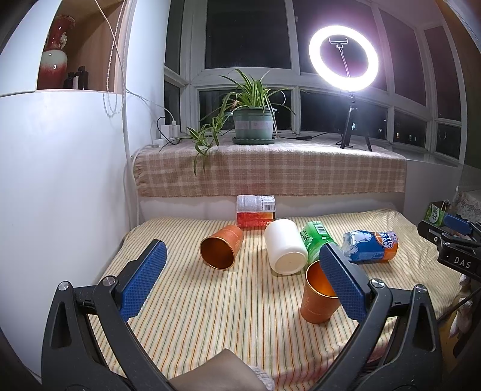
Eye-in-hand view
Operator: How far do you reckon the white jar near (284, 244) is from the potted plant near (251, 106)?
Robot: 41.2 centimeters.
